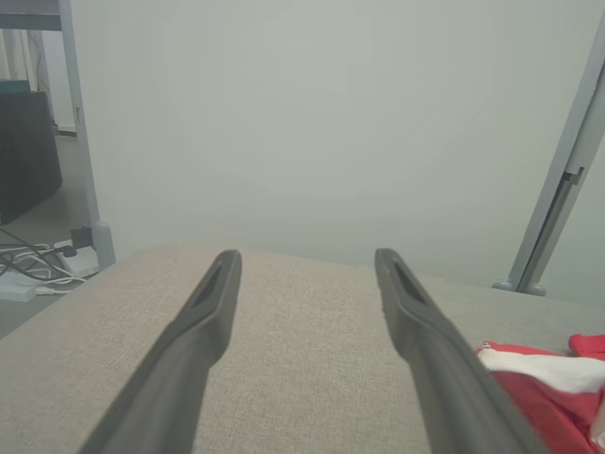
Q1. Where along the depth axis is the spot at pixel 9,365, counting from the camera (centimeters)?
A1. Looks like 28.3 cm.

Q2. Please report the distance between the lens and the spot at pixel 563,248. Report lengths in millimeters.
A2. It's 683 mm away.

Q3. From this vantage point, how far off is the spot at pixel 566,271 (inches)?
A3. Approximately 27.5 in.

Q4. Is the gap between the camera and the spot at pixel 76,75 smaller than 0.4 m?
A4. nope

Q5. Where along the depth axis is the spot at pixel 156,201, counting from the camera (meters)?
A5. 0.794 m from the camera.

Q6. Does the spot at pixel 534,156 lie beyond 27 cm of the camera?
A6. yep

